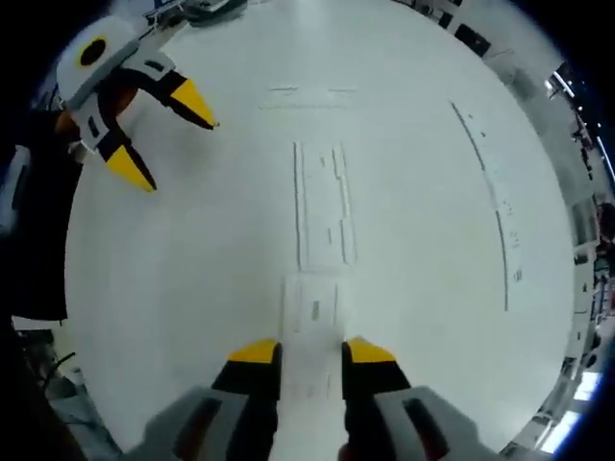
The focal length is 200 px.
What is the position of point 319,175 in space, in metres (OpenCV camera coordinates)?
(0.008, -0.051, 0.145)

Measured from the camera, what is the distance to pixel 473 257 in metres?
0.14

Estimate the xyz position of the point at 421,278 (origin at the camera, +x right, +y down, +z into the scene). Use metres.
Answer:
(0.086, 0.026, 0.136)

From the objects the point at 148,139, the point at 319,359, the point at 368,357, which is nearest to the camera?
the point at 368,357

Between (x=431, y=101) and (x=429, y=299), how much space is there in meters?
0.24

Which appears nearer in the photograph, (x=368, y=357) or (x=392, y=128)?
(x=368, y=357)

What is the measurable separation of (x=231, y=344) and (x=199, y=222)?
9.0cm

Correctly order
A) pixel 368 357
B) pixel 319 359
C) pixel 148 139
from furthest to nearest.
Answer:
pixel 148 139
pixel 319 359
pixel 368 357

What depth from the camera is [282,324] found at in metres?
0.13

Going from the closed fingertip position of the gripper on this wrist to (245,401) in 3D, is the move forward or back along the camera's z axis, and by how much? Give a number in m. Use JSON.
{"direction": "back", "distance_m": 0.079}

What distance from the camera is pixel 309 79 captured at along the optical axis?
16.7 centimetres

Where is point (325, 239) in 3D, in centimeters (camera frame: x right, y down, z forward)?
(1.1, -0.3, 13.7)

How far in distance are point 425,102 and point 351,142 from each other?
0.14 metres

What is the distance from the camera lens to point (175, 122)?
0.15 metres

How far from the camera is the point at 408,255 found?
13.8 centimetres

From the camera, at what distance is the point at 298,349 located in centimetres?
12.3

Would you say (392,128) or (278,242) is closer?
(278,242)

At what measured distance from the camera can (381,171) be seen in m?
0.15

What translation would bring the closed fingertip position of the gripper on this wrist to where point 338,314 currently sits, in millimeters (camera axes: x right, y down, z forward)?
(9, -8, 1)

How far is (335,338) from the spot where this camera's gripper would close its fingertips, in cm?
1.1

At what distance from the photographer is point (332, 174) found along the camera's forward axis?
0.478ft

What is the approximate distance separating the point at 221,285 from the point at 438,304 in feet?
0.54

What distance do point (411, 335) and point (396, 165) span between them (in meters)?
0.14

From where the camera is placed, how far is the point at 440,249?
0.14 m

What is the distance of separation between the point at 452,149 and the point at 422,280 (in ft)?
0.50

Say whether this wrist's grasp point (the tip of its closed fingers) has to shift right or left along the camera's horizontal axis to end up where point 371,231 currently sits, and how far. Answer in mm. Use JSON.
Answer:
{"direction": "right", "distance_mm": 33}
